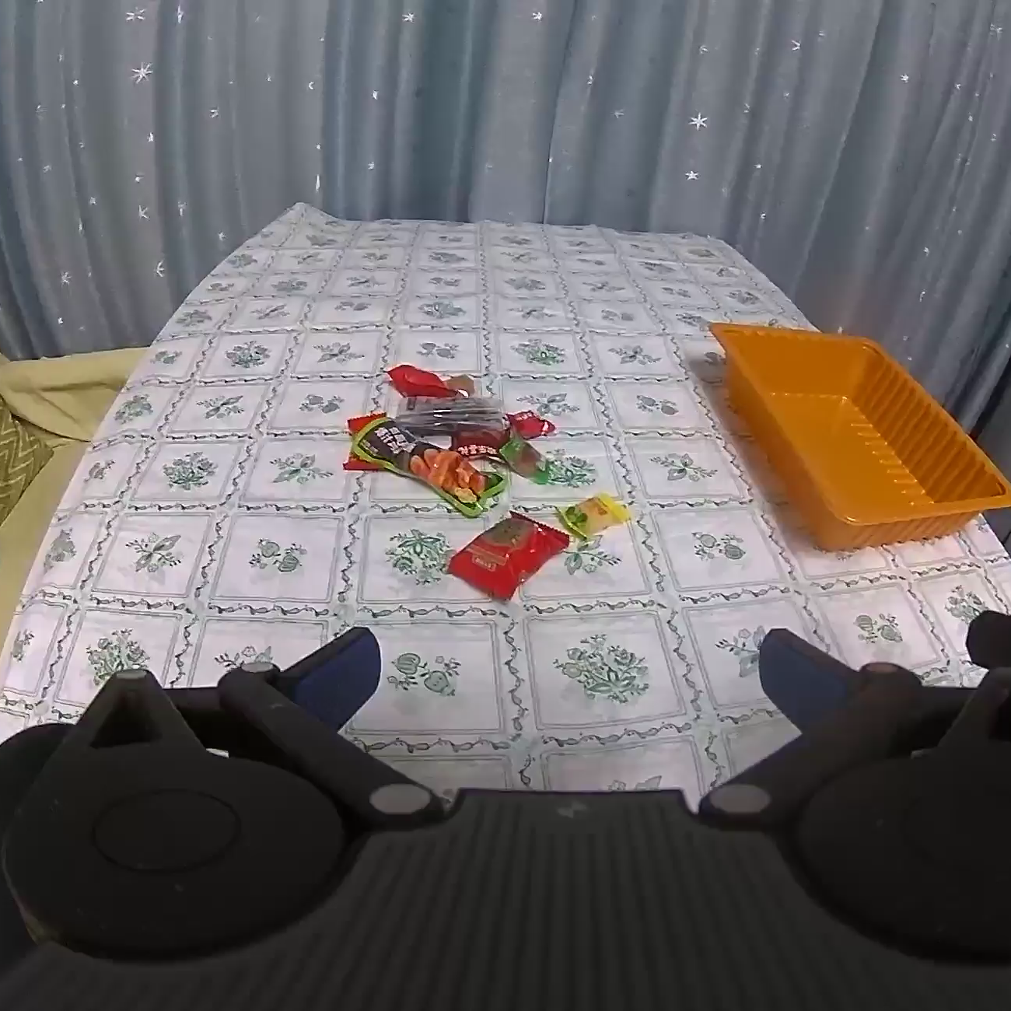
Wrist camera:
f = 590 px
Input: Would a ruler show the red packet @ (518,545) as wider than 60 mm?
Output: nope
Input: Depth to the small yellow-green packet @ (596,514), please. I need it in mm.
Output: around 403 mm
